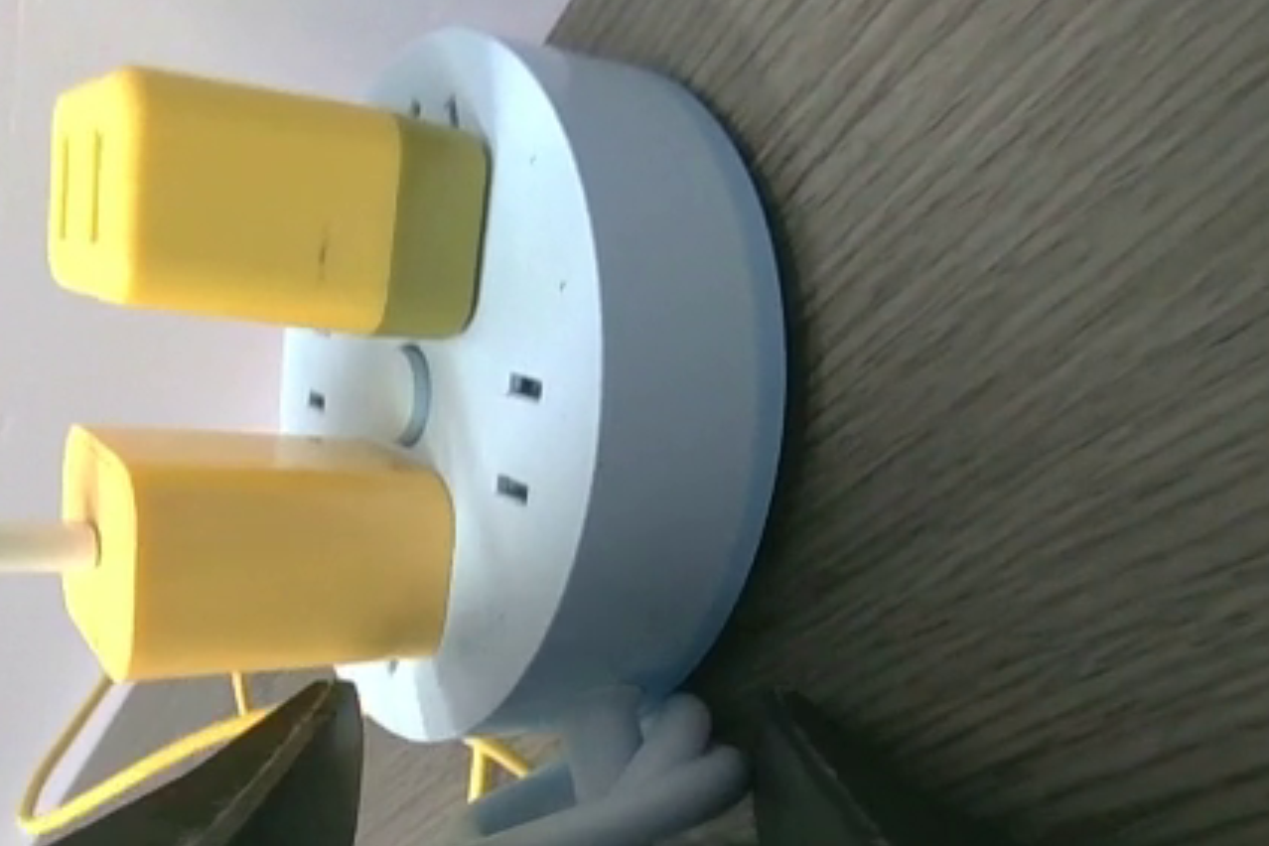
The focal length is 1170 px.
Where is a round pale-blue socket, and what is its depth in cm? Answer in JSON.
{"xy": [606, 358], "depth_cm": 12.7}
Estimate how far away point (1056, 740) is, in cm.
12.3
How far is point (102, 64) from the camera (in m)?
0.184
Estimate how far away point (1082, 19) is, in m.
0.117
